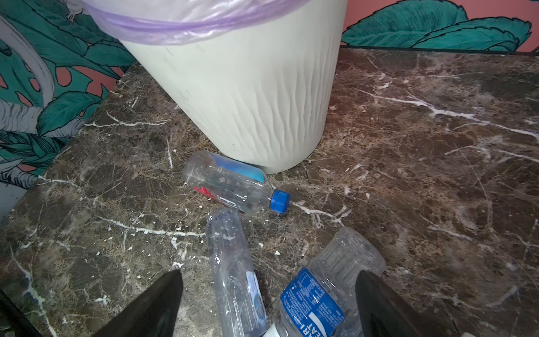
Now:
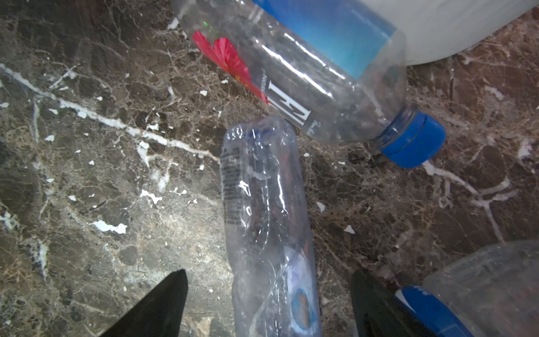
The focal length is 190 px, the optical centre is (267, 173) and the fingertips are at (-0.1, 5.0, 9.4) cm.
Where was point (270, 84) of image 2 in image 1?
[220, 197]
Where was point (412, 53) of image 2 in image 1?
[275, 169]
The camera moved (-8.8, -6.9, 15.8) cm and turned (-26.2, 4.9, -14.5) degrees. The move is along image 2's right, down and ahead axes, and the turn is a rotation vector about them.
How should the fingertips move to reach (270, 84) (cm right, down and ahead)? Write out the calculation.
In image 1: (220, 197)
Lens distortion: small
Without the rotation = (220, 197) rotated by (26.2, -4.9, 14.5) degrees = (205, 91)
Disparity in x = 205 - 270 = -65 px
Pixels from centre = 205 - 267 = -62 px
Depth = (focal length × move right - pixels from centre × move ahead) / disparity = (190 × (-8.8) - (-62) × 15.8) / (-65) = (-1672 - (-979.6)) / (-65) = -692.4 / (-65) = 10.7 cm
Right of the camera ≈ 0.2 cm
Down from the camera ≈ -4.7 cm
Offset = (right, down, depth) - fingertips = (0.2, -4.7, 10.7) - (-0.1, 5.0, 9.4) = (0.3, -9.7, 1.3) cm
Is that point where the fingertips would close? no
